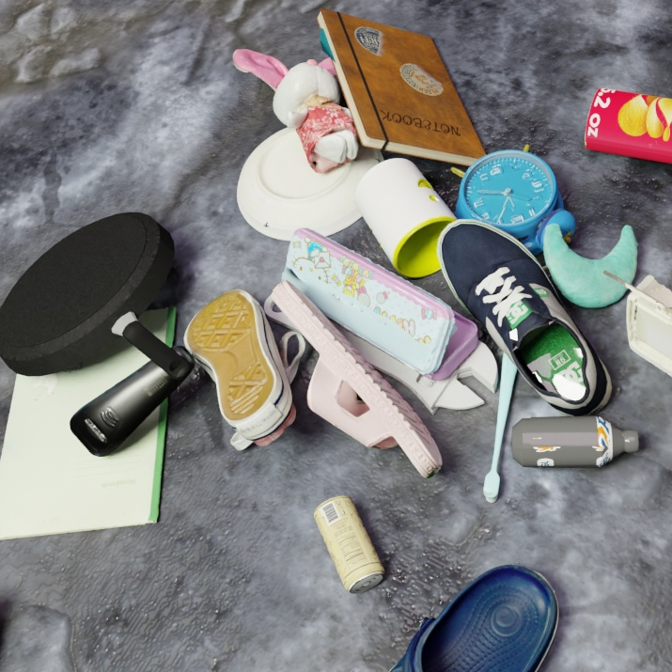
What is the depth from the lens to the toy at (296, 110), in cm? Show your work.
Opposite edges: (242, 48), (332, 169)
Actual span across the view: about 17.4 cm
Span in pixels = sqrt((332 - 242)^2 + (169 - 48)^2) = 151 px
Focal length: about 860 px
Distance = focal length * actual span / span in pixels = 860 * 17.4 / 151 = 99.1 cm
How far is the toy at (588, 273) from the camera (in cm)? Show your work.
Opposite edges: (543, 256), (637, 256)
Actual span across the view: about 9.4 cm
Span in pixels = 637 - 543 = 94 px
Distance = focal length * actual span / span in pixels = 860 * 9.4 / 94 = 86.0 cm
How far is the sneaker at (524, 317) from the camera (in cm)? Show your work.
Opposite edges: (449, 223), (605, 407)
Actual span across the view: about 22.7 cm
Span in pixels = sqrt((605 - 449)^2 + (407 - 223)^2) = 241 px
Distance = focal length * actual span / span in pixels = 860 * 22.7 / 241 = 81.0 cm
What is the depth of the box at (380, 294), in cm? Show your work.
Opposite edges: (290, 239), (472, 349)
Actual span across the view: about 21.3 cm
Span in pixels = sqrt((472 - 290)^2 + (349 - 239)^2) = 213 px
Distance = focal length * actual span / span in pixels = 860 * 21.3 / 213 = 86.0 cm
